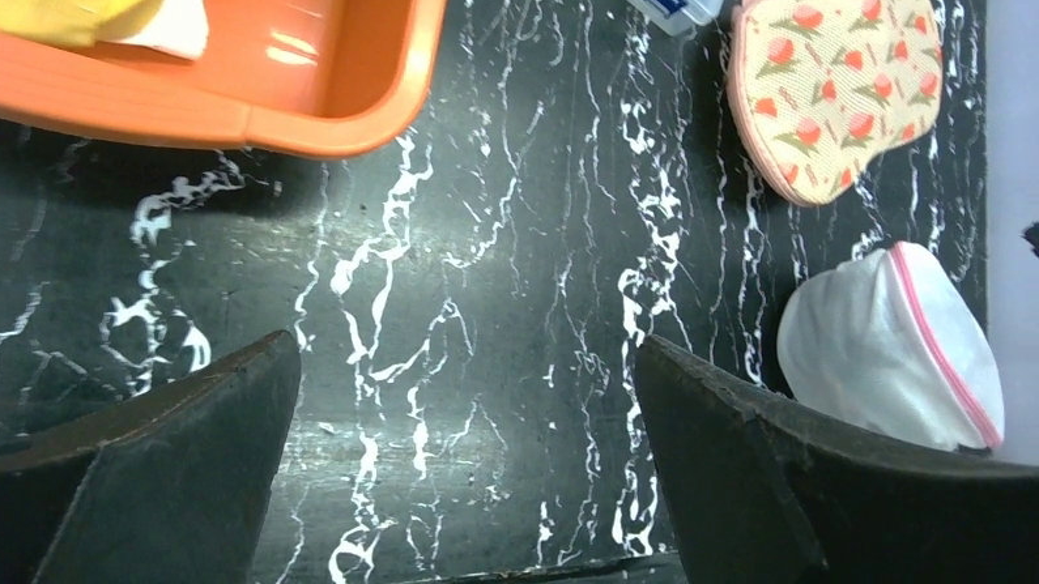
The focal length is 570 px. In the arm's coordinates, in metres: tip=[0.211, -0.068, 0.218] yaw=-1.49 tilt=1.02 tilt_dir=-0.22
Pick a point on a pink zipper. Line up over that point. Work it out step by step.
Pink zipper: at (956, 382)
Going straight down, the gripper lands at: (318, 328)
Error right in the image ~ 0.398 m
Error up in the image ~ -0.038 m
Image right, in the arm's axes = (cos(yaw), sin(yaw)) = (cos(-1.49), sin(-1.49)) = (0.081, -0.997)
Image up, in the arm's axes = (-sin(yaw), cos(yaw)) = (0.997, 0.081)
Move = error right * image right + error up * image up = 0.398 * (0.081, -0.997) + (-0.038) * (0.997, 0.081) = (-0.006, -0.400) m
New position = tip + move = (0.211, -0.068) + (-0.006, -0.400) = (0.205, -0.468) m
Distance to move = sqrt((-0.006)**2 + (-0.400)**2) = 0.400 m
Lined up to begin with (within 0.02 m)? 0.400 >= 0.02, so no
